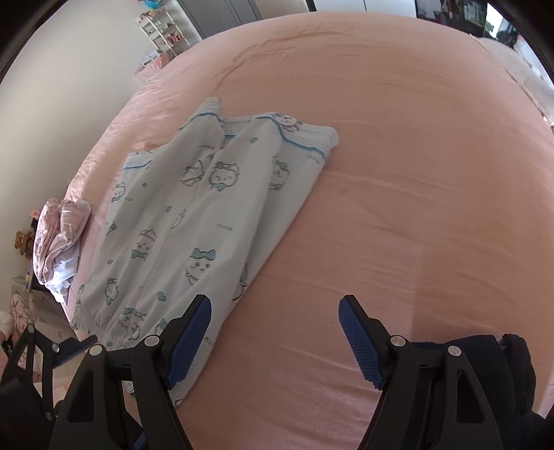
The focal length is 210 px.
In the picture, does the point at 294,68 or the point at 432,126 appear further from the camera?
the point at 294,68

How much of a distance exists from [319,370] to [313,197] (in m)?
0.12

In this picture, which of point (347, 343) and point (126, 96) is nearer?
point (347, 343)

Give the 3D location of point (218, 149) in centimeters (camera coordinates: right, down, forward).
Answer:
(-6.6, -10.3, 21.8)

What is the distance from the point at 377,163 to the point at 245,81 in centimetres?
26.7

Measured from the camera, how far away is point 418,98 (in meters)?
0.17

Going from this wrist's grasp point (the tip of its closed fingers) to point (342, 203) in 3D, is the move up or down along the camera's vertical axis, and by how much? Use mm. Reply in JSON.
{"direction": "up", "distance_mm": 64}

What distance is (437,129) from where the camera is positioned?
0.482 feet

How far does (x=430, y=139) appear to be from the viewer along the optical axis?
14.6cm

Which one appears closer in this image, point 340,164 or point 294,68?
point 340,164

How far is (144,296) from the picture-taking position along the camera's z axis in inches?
6.96

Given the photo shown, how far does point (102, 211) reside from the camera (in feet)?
0.89

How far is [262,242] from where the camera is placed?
15.9 cm

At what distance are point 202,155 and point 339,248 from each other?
7.24 inches

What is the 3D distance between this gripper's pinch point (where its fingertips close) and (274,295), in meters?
0.01

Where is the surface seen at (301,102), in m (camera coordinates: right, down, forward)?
(0.029, -0.161, 0.210)

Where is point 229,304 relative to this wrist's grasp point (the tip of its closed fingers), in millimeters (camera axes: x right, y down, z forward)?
(-35, 10, 17)

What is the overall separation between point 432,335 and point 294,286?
0.332ft

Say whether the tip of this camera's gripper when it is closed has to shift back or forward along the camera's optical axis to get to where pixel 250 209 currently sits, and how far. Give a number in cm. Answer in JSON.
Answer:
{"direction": "forward", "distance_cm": 4.1}

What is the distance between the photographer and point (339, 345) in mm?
116

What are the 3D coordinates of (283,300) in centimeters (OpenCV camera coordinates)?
(0.4, 4.0, 13.8)

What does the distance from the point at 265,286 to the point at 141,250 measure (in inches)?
6.00

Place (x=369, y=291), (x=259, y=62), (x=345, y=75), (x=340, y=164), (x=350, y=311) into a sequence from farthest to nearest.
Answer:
(x=259, y=62)
(x=345, y=75)
(x=340, y=164)
(x=369, y=291)
(x=350, y=311)

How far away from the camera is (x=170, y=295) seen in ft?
0.54

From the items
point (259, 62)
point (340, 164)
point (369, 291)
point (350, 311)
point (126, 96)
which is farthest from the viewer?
point (126, 96)

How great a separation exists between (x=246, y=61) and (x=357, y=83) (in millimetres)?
266

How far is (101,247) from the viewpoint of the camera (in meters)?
0.23
